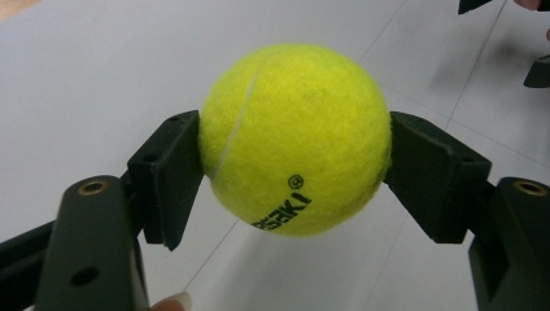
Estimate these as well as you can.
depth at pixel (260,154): 8.4 centimetres
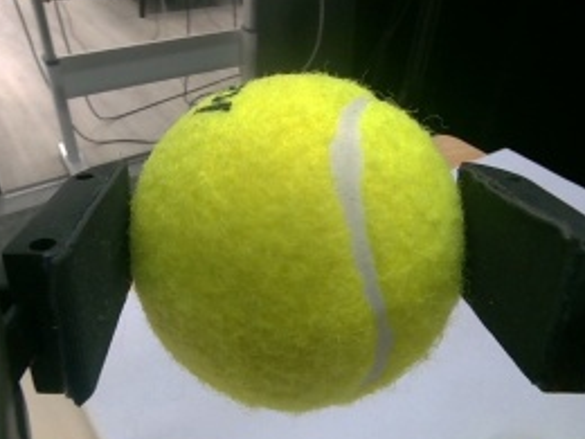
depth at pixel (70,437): 29.2 centimetres
